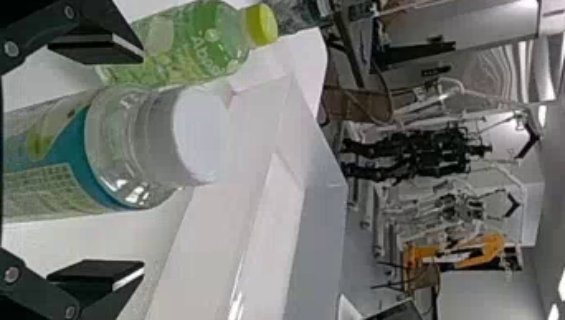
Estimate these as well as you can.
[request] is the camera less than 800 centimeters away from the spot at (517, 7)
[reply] yes
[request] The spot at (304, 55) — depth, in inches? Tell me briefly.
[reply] The spot at (304, 55) is at a depth of 30.8 inches.
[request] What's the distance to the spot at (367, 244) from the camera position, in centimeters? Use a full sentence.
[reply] Seen from the camera, the spot at (367, 244) lies at a depth of 407.0 centimeters.
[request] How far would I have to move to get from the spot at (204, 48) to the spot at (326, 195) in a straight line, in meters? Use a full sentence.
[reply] The direct distance between the spot at (204, 48) and the spot at (326, 195) works out to 0.424 meters.
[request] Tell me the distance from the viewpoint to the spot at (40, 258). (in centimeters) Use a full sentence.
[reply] Seen from the camera, the spot at (40, 258) lies at a depth of 25.1 centimeters.
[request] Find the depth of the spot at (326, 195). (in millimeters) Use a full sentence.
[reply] From where the picture was taken, the spot at (326, 195) is about 641 millimeters away.
